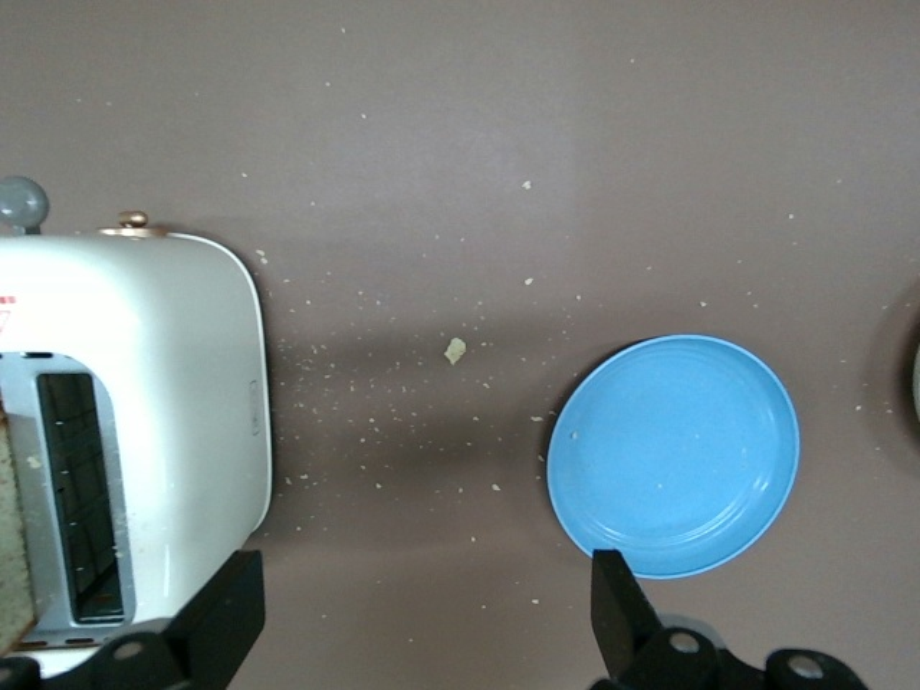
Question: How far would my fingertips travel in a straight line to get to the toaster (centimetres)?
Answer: 16.8 centimeters

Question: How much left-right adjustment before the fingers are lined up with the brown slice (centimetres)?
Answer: 20.2 centimeters left

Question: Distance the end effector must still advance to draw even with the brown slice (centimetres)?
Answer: 9.2 centimeters

